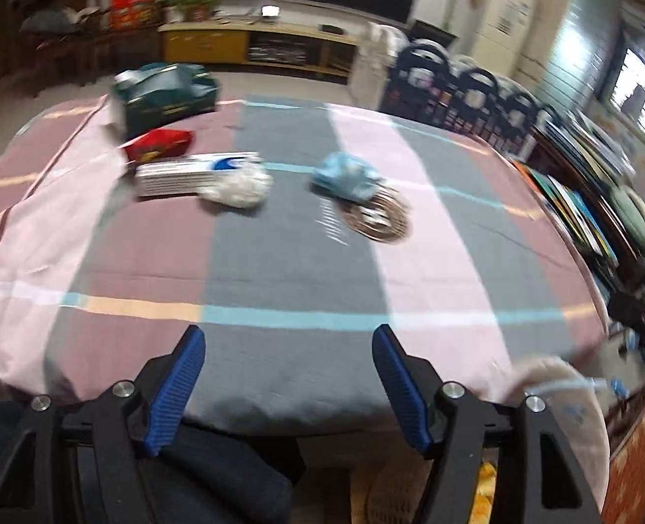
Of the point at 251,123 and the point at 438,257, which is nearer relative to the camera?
the point at 438,257

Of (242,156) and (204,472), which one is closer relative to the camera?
(204,472)

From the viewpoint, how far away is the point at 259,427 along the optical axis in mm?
183

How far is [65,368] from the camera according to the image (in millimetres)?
150

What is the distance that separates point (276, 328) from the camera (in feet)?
0.733

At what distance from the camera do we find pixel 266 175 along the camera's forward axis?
0.956 feet

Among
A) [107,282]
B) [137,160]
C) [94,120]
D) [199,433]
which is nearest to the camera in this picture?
[199,433]

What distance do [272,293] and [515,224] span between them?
1.323 feet

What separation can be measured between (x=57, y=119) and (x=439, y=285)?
2.146 feet

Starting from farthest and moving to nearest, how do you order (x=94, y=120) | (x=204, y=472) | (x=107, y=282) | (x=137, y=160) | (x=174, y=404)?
(x=94, y=120), (x=137, y=160), (x=107, y=282), (x=204, y=472), (x=174, y=404)

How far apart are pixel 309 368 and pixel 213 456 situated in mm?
92

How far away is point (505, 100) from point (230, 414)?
79.31 inches

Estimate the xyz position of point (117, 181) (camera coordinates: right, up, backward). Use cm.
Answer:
(-22.5, 8.9, -27.3)

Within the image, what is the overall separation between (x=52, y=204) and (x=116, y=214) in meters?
0.093

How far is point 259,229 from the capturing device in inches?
11.19

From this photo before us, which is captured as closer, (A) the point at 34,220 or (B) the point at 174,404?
(B) the point at 174,404

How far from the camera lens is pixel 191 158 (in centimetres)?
29.9

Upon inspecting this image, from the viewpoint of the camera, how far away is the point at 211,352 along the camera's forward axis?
0.198 metres

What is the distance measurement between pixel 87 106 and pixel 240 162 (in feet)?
1.284

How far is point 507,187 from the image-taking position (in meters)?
0.501

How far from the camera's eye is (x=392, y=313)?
10.14 inches

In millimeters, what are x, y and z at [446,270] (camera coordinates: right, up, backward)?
(134, -10, -309)

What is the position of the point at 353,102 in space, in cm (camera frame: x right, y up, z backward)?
(24.1, 109.6, -190.1)
